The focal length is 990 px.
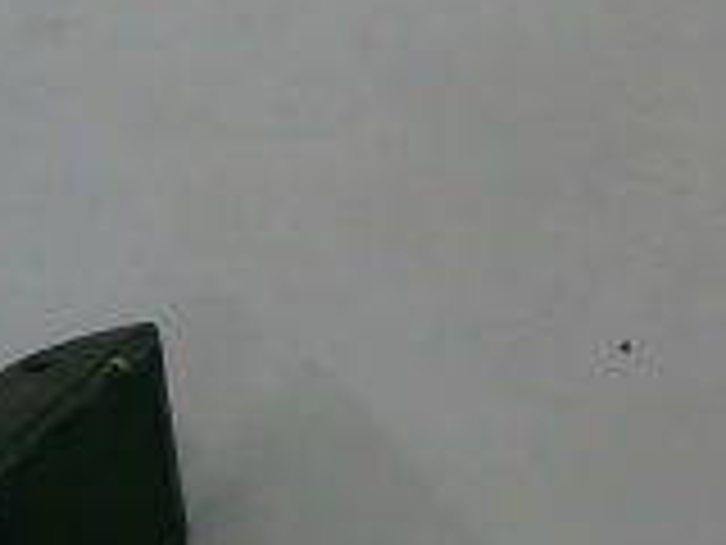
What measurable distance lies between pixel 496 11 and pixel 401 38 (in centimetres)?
1.3

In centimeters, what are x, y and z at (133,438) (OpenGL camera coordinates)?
(-1.7, -1.3, -8.3)

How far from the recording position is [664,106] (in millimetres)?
114

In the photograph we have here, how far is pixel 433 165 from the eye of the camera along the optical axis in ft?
0.38

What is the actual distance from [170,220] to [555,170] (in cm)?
4.4

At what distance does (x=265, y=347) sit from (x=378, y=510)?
22 millimetres

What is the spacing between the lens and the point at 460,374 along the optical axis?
10.4cm

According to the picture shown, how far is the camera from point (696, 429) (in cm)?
9.6

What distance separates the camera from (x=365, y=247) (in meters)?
0.11

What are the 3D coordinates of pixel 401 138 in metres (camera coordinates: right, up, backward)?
(0.005, 0.016, -0.119)

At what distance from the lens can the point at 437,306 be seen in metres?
0.11

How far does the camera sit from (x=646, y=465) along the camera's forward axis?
0.10 meters

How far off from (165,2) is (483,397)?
0.07m

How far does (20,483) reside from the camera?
0.231 ft

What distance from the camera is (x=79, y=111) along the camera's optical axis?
12.9cm

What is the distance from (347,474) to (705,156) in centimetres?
5.4

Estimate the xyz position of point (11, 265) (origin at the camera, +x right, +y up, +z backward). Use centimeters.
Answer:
(-3.8, 0.1, -12.0)

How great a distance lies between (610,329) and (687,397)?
0.01 m
